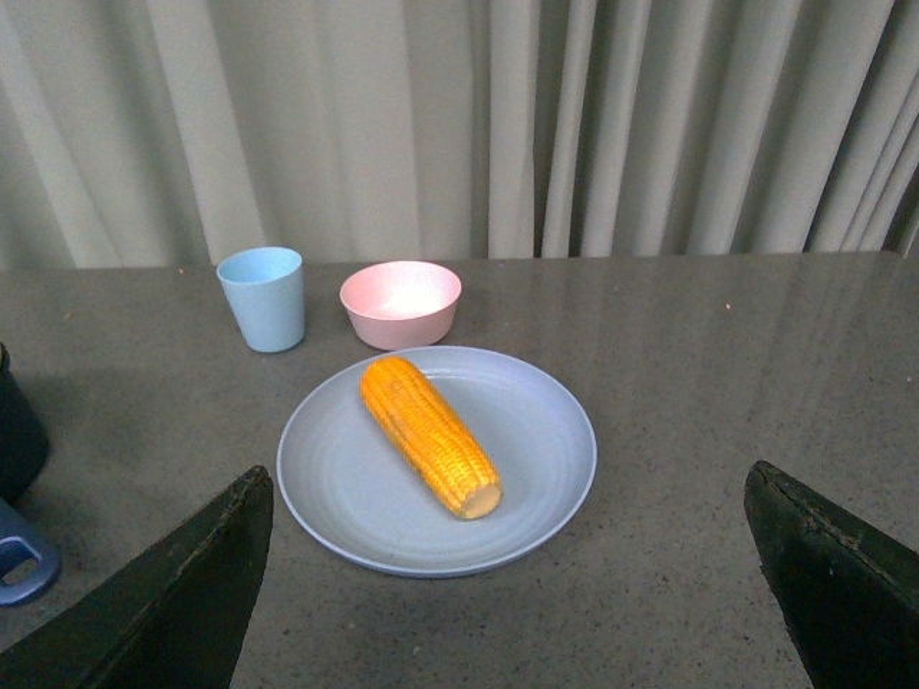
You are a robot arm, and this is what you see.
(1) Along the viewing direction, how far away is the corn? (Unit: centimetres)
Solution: 38.3 cm
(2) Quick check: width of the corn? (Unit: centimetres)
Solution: 4.5 cm
